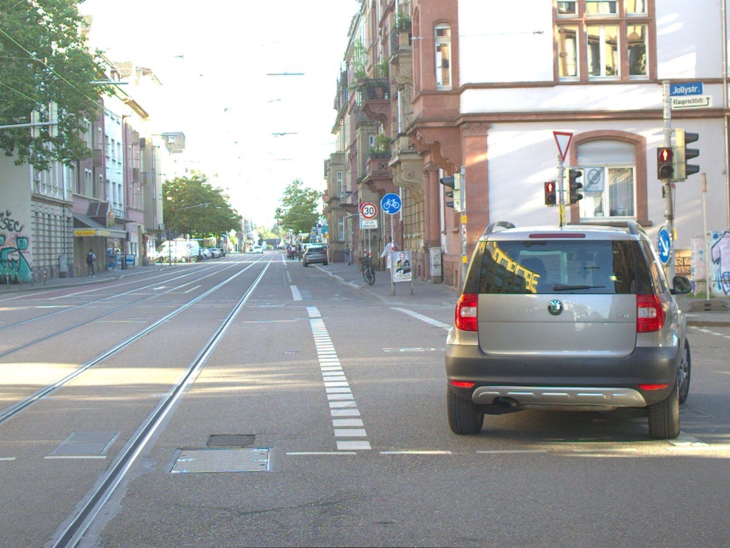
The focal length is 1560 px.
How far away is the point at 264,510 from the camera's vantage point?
9.13 meters

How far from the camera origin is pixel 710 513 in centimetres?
916

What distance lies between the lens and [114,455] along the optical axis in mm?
11323

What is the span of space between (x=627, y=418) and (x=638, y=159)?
103ft

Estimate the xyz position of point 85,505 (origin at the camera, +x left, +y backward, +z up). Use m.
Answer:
(1.66, -9.28, -1.37)

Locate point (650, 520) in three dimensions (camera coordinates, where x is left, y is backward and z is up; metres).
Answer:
(-1.61, -8.88, -1.39)

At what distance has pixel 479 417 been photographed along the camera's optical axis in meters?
11.9

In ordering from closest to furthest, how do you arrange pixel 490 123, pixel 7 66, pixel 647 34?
pixel 490 123, pixel 647 34, pixel 7 66

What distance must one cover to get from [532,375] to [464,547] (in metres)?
3.52

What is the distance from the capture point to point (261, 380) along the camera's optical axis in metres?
17.7

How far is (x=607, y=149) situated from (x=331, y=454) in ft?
106

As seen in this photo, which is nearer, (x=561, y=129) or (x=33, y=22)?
(x=561, y=129)

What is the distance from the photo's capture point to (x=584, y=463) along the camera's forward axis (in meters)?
11.1

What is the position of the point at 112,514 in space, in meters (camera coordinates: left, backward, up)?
(1.46, -9.01, -1.38)

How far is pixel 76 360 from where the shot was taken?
21517 mm

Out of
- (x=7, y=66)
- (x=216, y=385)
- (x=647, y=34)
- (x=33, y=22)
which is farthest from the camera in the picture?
(x=7, y=66)

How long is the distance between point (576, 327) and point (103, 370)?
9.47m

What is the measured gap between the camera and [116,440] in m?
12.2

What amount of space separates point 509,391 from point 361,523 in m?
3.09

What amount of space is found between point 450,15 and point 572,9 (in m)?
3.45

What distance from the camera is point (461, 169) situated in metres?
46.1

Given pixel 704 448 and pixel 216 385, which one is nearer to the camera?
pixel 704 448

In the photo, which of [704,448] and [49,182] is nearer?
[704,448]
